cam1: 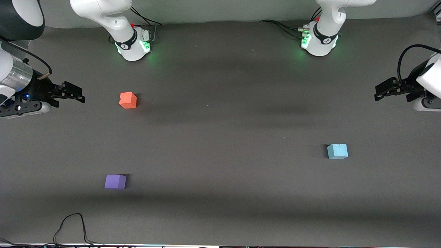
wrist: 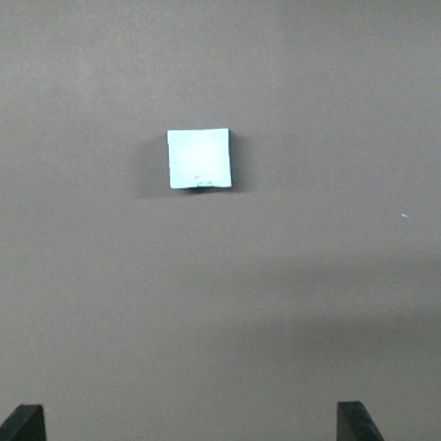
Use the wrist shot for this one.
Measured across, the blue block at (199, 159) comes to 6.3 centimeters.
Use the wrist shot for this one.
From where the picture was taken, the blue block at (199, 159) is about 50.6 centimeters away.
